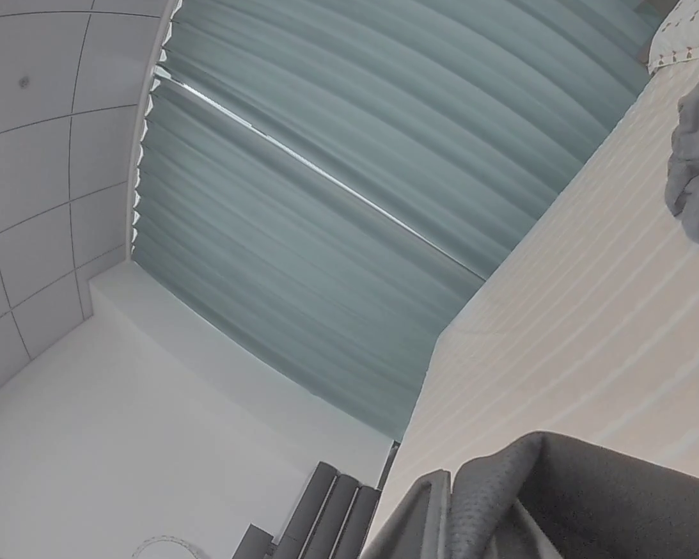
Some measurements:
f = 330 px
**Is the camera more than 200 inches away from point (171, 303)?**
no

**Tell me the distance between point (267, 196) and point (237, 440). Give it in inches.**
70.3 inches

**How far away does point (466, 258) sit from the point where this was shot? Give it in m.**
1.675 meters

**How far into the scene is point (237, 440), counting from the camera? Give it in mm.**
2425 millimeters

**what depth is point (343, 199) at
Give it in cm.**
183.2 centimeters

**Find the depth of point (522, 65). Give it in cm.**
118.4 centimeters

